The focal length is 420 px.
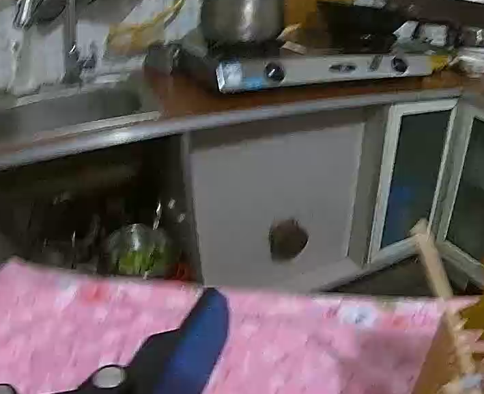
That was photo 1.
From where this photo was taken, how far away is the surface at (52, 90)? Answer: Maybe 115.6 cm.
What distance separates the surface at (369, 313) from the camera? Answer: Maybe 39.7 cm.
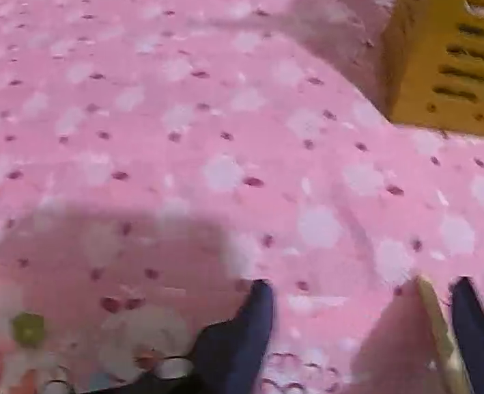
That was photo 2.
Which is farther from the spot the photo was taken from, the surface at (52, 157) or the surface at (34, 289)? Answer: The surface at (52, 157) is the more distant one.
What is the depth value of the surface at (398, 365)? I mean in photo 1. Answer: It's 33.7 cm away.
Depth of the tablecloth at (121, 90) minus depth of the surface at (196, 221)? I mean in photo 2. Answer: The tablecloth at (121, 90) sits 3.8 cm further back.
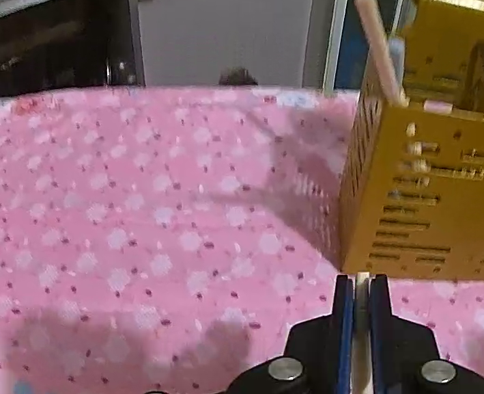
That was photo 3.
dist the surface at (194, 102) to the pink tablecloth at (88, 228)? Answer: They're about 16.6 cm apart.
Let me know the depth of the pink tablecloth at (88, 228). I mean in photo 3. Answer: Maybe 28.9 cm.
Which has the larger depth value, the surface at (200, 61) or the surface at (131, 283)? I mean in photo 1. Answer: Looks like the surface at (200, 61).
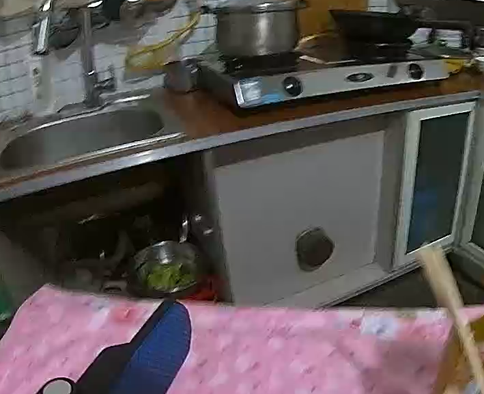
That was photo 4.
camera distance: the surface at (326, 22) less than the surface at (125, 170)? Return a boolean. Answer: false
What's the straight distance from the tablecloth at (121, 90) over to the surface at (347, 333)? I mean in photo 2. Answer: roughly 14.2 cm
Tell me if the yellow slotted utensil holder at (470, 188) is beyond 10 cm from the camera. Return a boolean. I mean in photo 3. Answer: true
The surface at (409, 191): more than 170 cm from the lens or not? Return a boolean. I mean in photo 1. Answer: false
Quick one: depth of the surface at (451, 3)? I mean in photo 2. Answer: Approximately 12.0 cm.
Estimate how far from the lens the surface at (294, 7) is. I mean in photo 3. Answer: That's 113.9 cm.
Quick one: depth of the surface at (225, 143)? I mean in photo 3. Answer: 35.2 cm or so.
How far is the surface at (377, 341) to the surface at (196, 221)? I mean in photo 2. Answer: Around 7.3 cm.
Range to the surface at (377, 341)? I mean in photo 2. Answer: Roughly 12.2 cm.
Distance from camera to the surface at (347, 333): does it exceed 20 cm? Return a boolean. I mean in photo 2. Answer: false
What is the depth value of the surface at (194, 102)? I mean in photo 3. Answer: That's 39.5 cm.
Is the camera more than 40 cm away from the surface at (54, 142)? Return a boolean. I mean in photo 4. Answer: true
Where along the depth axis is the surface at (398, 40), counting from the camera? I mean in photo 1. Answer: 141.6 cm.
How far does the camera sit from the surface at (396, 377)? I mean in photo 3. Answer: About 6.9 cm.
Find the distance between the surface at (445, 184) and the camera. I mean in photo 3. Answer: Close to 19.7 cm.
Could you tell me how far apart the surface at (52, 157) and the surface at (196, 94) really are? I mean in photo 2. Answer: My estimate is 6.9 cm.
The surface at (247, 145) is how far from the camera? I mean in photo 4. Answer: Roughly 103.6 cm.
